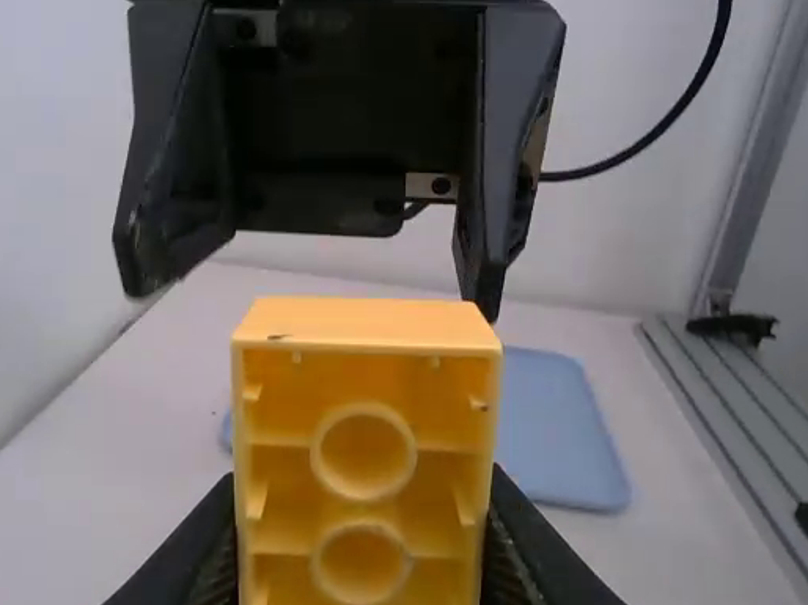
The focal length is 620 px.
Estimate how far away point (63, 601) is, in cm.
41.2
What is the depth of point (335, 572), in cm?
7.9
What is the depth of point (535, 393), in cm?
70.0
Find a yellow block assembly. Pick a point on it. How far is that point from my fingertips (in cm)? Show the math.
Where the fingertips would meet: at (359, 502), depth ≈ 9.5 cm
Yellow block assembly: at (365, 398), depth ≈ 7.6 cm
Forward = object depth - fingertip depth = 7.6 - 9.5 = -1.9 cm
Right of the fingertips ≈ 0.1 cm
Down from the fingertips ≈ -2.0 cm
Straight-line distance = √(forward² + right² + down²) = √((-1.9)² + 0.1² + (-2.0)²) = 2.8 cm
